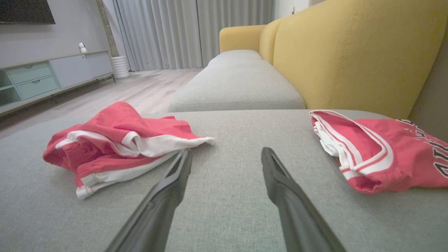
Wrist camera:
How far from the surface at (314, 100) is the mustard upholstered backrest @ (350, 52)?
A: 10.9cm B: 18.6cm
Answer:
B: 18.6cm
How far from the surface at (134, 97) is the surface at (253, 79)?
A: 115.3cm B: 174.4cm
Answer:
B: 174.4cm
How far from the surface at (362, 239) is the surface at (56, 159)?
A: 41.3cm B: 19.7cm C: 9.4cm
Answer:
A: 41.3cm
